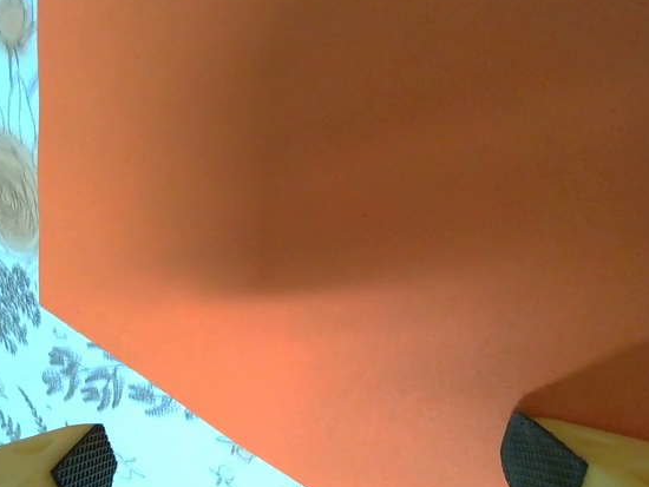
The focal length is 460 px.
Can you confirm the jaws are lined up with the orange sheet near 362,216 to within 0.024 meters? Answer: No.
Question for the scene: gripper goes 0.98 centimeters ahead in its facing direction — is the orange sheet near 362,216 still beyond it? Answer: Yes.
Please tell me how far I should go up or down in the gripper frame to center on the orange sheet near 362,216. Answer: 0.041 meters up.
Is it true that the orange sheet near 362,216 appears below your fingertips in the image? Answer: No.
